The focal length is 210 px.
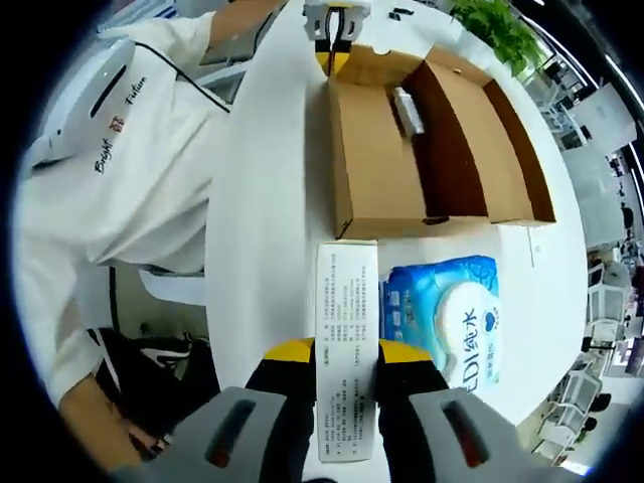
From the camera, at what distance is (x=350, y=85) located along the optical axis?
0.969ft

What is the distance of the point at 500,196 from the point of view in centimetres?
20.0

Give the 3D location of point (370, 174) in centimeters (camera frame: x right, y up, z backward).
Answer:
(4.2, 9.4, -26.8)

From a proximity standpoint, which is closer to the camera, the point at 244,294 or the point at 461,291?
the point at 461,291

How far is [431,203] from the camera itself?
0.28 meters

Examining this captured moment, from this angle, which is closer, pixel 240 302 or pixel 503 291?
pixel 240 302

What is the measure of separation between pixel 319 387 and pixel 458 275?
0.422 ft

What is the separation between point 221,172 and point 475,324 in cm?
32.3

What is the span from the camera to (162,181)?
0.20m

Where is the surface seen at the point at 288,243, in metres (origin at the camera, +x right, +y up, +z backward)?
(-0.058, 0.003, -0.240)

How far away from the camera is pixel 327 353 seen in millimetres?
83

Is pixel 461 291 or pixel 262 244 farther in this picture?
pixel 262 244

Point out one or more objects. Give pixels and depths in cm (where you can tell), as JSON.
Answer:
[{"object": "white printed carton", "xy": [348, 331], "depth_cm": 8.6}, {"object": "potted plant", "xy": [498, 30]}, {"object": "white shirt", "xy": [130, 171]}, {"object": "table", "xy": [262, 201], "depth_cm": 24.3}]

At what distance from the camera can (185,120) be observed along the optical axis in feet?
0.67

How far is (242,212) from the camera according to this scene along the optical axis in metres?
0.24

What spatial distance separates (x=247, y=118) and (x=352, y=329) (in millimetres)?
324

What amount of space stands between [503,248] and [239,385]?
457mm

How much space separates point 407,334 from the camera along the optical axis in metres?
0.16
